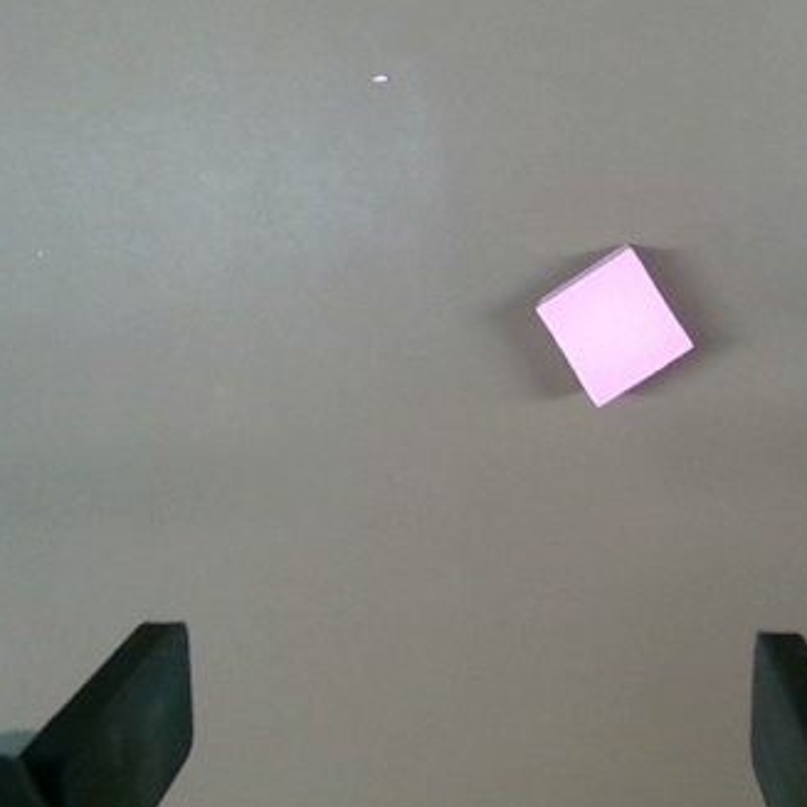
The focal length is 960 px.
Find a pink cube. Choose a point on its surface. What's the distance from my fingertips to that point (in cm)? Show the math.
Where the fingertips would meet: at (473, 681), depth ~ 16.4 cm
Pink cube: at (610, 322), depth ~ 49.9 cm
Forward = object depth - fingertip depth = 49.9 - 16.4 = 33.5 cm
Right of the fingertips ~ 5.1 cm
Down from the fingertips ~ -6.1 cm
Total distance = sqrt(forward**2 + right**2 + down**2) = sqrt(33.5**2 + 5.1**2 + (-6.1)**2) = 34.4 cm
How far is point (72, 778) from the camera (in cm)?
11.5
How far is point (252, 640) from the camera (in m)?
0.596
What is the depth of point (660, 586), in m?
0.573
